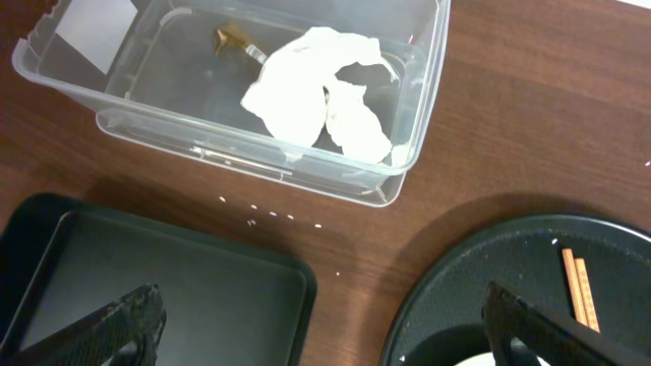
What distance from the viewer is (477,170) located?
0.347 metres

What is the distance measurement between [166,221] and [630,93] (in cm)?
52.9

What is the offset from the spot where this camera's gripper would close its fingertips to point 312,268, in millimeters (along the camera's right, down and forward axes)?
(-12, 48, 222)

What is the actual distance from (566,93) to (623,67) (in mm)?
82

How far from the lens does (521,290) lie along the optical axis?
0.314 metres

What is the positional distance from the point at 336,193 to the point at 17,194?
0.321 meters

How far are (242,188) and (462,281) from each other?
234 millimetres

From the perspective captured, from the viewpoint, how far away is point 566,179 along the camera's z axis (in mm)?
347

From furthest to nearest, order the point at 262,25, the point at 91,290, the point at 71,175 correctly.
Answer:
1. the point at 262,25
2. the point at 71,175
3. the point at 91,290

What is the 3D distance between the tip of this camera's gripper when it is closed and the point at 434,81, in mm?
208

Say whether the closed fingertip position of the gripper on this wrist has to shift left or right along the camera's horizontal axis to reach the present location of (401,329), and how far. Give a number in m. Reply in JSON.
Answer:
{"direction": "right", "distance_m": 0.068}

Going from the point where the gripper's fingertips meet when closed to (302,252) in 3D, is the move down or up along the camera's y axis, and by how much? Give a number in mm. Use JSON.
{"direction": "down", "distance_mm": 33}

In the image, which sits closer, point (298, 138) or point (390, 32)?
point (298, 138)

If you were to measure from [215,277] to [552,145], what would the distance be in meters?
0.378

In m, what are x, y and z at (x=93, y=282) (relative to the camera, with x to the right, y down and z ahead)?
(-0.219, 0.092, 0.308)

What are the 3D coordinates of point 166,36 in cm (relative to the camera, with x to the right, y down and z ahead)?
(-18.5, -17.1, 37.9)

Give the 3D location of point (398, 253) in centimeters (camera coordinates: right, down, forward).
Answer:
(7.0, 6.8, 32.3)

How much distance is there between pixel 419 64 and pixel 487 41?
0.138 m

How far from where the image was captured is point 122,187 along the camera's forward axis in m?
0.334

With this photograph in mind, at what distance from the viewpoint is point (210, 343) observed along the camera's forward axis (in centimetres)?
29.7

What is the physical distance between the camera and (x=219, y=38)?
1.218 ft

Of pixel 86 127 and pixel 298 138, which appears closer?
pixel 298 138

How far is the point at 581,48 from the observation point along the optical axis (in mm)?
390

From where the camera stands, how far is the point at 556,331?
0.066m

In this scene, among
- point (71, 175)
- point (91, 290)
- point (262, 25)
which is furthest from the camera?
point (262, 25)

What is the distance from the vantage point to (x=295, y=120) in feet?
1.049
